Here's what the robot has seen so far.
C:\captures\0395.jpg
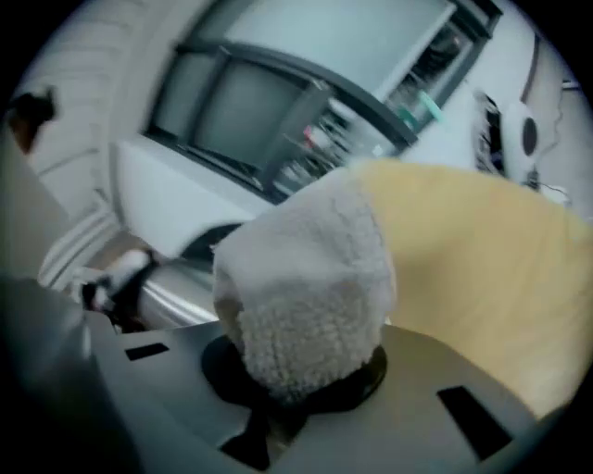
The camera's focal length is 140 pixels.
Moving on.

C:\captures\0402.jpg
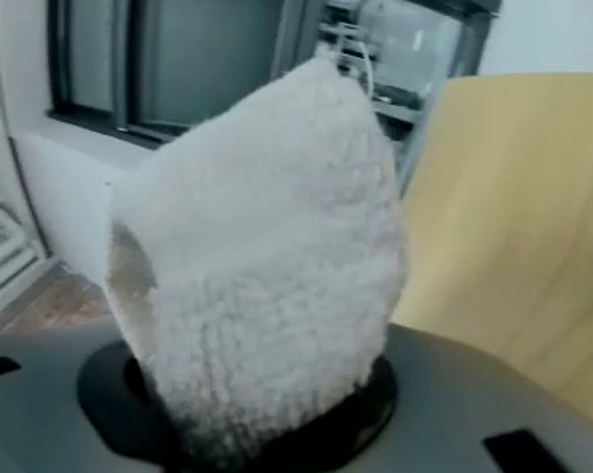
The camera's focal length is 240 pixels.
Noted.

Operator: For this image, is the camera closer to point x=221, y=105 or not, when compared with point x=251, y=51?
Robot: no
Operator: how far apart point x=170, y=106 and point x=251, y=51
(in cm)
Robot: It's about 53.3 centimetres.
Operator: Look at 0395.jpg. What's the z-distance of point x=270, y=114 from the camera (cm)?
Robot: I'd say 84.9 centimetres.
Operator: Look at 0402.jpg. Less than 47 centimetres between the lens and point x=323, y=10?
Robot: no
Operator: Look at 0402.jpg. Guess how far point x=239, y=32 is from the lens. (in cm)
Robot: The depth is 79.0 centimetres.
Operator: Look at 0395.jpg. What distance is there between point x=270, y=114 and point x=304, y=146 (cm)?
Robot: About 40.8 centimetres.
